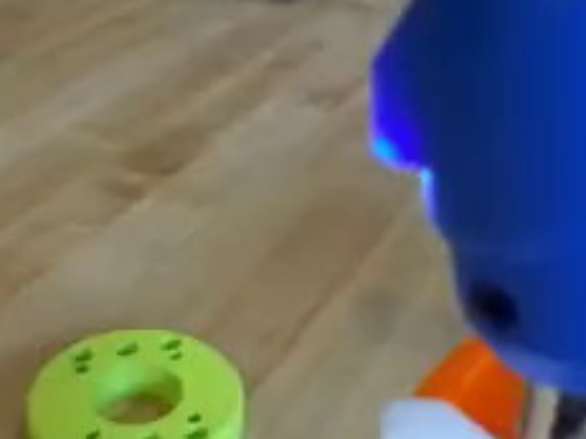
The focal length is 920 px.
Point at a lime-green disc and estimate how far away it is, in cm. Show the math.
Location: (133, 407)
Edge pixels: (26, 416), (242, 416)
Span in pixels = 242 - 26 = 216 px
True span ≈ 8.9 cm
Distance = focal length × true span / span in pixels = 920 × 8.9 / 216 = 37.9 cm
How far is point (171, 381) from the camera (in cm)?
41.0
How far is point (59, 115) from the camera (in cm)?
64.4
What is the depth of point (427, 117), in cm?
11.5
